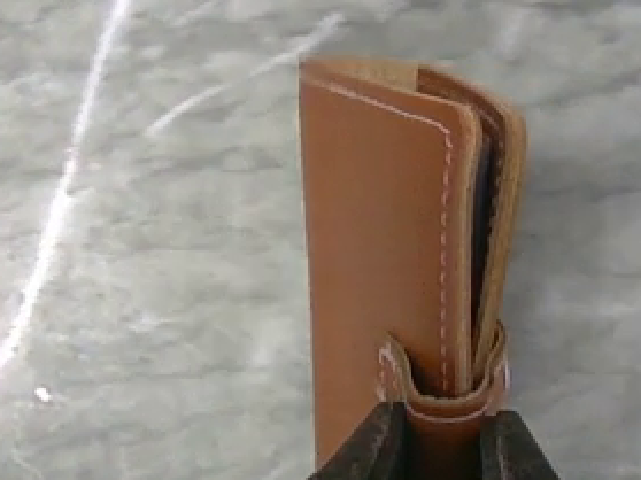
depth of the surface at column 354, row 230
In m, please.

It's 0.166 m away.

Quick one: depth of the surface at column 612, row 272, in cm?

I'd estimate 20.8 cm.

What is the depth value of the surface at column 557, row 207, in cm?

It's about 20.2 cm away.

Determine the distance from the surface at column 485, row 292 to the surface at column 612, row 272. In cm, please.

About 8.4 cm, straight-line.

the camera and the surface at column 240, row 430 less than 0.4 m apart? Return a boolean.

true

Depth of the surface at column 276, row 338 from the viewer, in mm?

About 212 mm.

